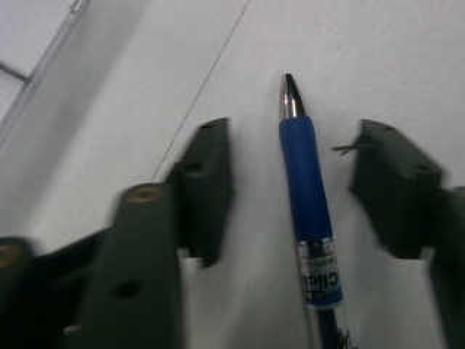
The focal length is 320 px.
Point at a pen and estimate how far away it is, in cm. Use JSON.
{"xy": [318, 271], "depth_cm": 9.5}
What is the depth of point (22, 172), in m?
0.11
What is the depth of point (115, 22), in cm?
11.4
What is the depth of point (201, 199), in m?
0.07
